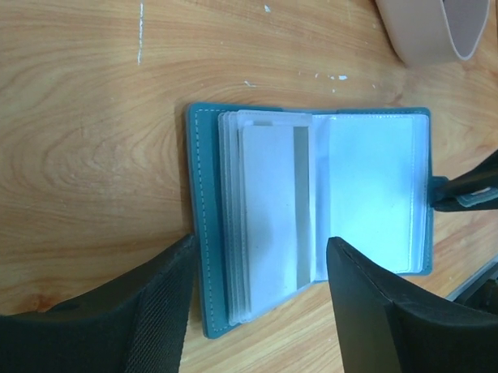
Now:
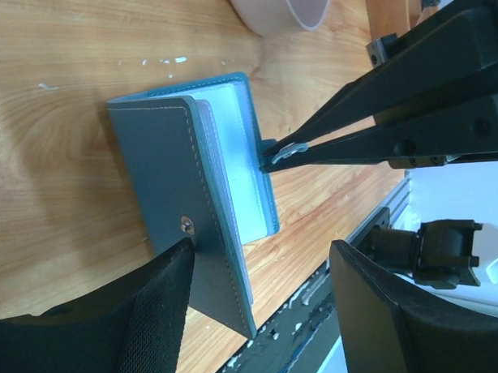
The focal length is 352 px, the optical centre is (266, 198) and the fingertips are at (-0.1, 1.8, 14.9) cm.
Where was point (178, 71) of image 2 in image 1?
[340, 88]
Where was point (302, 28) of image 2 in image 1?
[455, 57]
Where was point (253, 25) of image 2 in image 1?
[404, 54]
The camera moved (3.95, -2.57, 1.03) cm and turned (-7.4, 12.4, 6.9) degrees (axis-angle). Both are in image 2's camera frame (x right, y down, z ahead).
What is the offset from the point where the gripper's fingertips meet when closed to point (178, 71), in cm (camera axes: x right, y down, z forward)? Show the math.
Same point in image 1: (340, 88)
Lens distortion: small
Without the rotation = (340, 88) rotated by (7.4, -12.4, -6.9) degrees = (248, 34)
Shift in x = 248 - 178 = 70 px
Pixels from centre = 248 - 266 = -18 px
Depth = (focal length × move right - pixels from centre × move ahead) / shift = (352 × 3.95 - (-18) × 1.03) / 70 = (1390.4 - (-18.54)) / 70 = 1408.94 / 70 = 20.1 cm
Right of the camera = (x - centre x) × depth / focal length = (178 - 266) × 20.1 / 352 = -5.0 cm
Down from the camera = (y - centre y) × depth / focal length = (71 - 198) × 20.1 / 352 = -7.3 cm
Offset = (right, down, depth) - fingertips = (-5.0, -7.3, 20.1) - (-0.1, 1.8, 14.9) = (-4.9, -9.1, 5.2) cm
Would the fingertips close on that exact spot? no
